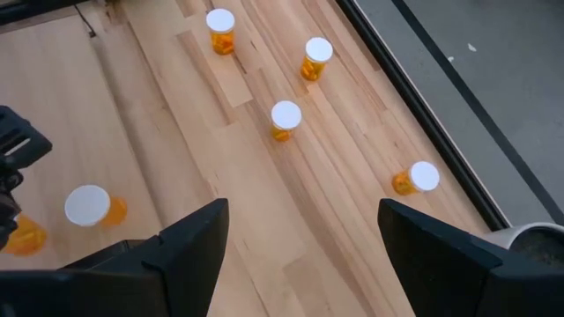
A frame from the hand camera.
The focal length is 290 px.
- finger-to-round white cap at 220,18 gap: 0.446 m
